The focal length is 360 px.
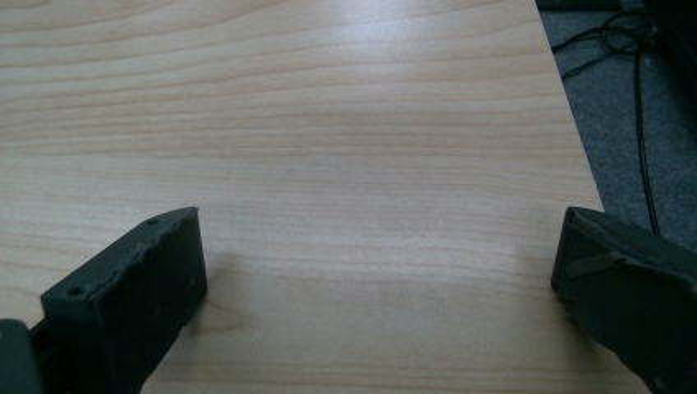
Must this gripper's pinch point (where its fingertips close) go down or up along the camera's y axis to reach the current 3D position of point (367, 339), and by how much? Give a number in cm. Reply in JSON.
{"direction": "down", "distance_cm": 3.0}

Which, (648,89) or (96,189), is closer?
(96,189)

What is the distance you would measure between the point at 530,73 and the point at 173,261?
0.132m

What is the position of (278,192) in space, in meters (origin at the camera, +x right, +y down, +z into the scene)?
(-0.021, -0.001, 0.109)

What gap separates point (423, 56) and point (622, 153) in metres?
1.043

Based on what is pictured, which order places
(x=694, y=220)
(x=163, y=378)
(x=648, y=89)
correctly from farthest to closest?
(x=648, y=89)
(x=694, y=220)
(x=163, y=378)

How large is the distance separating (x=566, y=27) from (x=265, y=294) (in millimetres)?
1378

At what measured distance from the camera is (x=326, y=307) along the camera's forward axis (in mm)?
94

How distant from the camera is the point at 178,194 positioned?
0.356 feet

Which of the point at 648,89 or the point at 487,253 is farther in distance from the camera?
the point at 648,89

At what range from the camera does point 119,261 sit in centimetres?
6.0

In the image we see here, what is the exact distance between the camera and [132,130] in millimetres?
120

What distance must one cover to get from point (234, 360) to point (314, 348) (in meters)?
0.020

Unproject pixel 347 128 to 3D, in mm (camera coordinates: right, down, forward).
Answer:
(0, -23, 119)

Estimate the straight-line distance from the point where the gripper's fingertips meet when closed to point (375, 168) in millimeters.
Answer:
15

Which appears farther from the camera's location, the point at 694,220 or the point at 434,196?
the point at 694,220

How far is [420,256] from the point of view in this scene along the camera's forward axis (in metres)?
0.100

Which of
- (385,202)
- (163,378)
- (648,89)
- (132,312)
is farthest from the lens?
(648,89)

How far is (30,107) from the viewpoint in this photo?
12.4cm

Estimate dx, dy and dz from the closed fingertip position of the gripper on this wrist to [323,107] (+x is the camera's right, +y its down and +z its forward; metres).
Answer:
(-0.017, -0.037, 0.011)

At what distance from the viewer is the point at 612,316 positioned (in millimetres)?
67

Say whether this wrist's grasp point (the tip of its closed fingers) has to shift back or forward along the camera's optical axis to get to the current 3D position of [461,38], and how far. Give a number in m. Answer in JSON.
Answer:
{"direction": "forward", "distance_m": 0.027}

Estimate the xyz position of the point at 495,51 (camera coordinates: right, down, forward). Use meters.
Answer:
(0.056, -0.055, 0.136)

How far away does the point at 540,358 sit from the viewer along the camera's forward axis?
88 millimetres

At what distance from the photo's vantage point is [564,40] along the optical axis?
1.104m

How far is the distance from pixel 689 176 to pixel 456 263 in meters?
1.141

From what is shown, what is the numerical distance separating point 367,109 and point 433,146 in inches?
1.03
